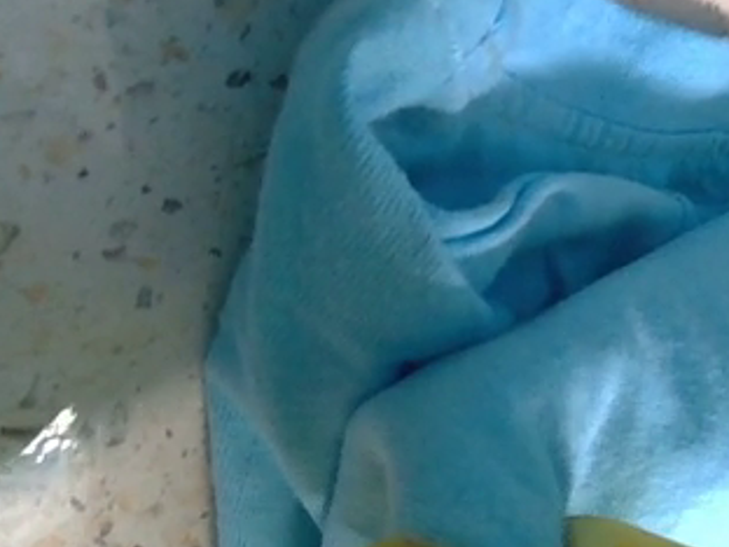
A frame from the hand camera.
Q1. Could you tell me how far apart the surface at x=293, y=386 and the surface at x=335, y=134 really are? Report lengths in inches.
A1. Close to 1.1 in.

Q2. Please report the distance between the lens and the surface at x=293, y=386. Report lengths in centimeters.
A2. Maybe 10.0 cm.

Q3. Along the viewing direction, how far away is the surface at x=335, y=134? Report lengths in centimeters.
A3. Looks like 9.1 cm.

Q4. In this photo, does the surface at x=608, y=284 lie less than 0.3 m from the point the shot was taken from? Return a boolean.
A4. True

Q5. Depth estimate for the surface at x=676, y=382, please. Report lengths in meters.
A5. 0.114 m, roughly.

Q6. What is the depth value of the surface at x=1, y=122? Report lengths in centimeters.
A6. Depth: 8.1 cm.

